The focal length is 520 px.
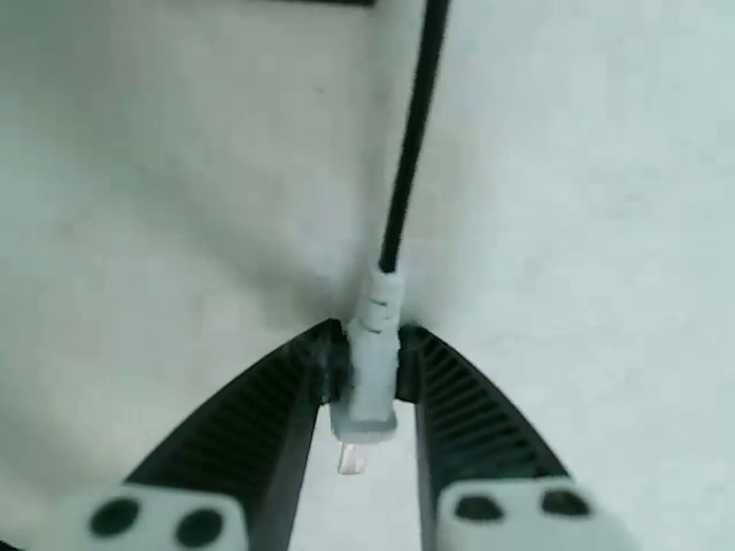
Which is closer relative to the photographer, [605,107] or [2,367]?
[605,107]

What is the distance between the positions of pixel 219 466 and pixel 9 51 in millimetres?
80

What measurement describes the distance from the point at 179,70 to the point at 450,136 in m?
0.05

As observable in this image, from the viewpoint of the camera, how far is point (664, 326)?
10.8cm

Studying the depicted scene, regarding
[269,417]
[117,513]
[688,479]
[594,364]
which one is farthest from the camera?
[688,479]

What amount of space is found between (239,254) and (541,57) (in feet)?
0.23

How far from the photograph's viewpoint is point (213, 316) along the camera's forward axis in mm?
123

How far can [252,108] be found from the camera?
0.300ft

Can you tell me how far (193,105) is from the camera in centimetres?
9.3

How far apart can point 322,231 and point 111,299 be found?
0.06 meters

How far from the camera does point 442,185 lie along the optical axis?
9.5cm

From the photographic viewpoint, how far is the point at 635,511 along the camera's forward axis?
15.2cm

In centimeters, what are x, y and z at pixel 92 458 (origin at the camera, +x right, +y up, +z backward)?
(-9.6, -6.1, -17.3)

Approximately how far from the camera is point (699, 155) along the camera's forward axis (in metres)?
0.09

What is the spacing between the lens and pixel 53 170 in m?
0.10

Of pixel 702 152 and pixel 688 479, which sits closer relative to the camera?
pixel 702 152

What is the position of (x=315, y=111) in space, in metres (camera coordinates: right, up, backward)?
(-0.011, 0.029, -0.090)

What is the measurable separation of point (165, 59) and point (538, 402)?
10.9 cm

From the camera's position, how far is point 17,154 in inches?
4.02

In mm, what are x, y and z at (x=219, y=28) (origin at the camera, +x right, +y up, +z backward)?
(-26, 40, -83)

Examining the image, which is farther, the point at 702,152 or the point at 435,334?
the point at 435,334

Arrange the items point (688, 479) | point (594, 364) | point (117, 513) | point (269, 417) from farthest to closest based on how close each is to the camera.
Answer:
point (688, 479) → point (594, 364) → point (269, 417) → point (117, 513)

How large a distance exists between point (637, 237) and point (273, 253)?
7.2 cm
